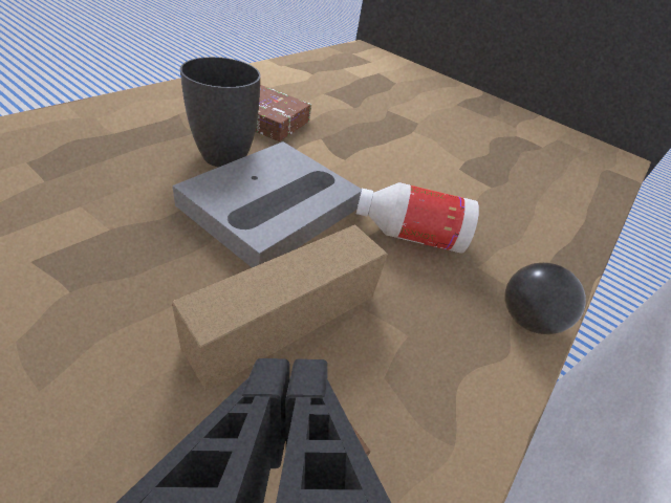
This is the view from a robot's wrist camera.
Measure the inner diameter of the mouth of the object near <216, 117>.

8.5 centimetres.

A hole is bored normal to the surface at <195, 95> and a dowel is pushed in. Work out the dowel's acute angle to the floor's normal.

89°.

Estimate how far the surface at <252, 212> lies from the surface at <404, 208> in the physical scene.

16.6 centimetres.

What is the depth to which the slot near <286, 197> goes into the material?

2.4 centimetres.

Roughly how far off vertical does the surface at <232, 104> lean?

1°.

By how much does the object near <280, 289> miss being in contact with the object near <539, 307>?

12.6 centimetres.

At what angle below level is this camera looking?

43°.

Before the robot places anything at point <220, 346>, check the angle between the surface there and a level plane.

90°.

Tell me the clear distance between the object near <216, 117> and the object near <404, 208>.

15.7 centimetres.

